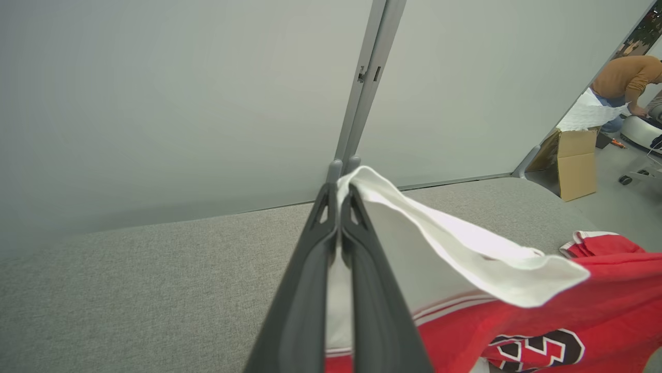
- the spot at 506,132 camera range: 0.768 m
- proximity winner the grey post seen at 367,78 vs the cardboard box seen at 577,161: the grey post
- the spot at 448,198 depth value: 0.419 m
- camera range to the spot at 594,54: 0.664 m
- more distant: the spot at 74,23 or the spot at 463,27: the spot at 463,27
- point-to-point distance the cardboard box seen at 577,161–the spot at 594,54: 0.544 m
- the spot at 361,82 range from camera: 0.482 m
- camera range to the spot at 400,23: 0.429 m
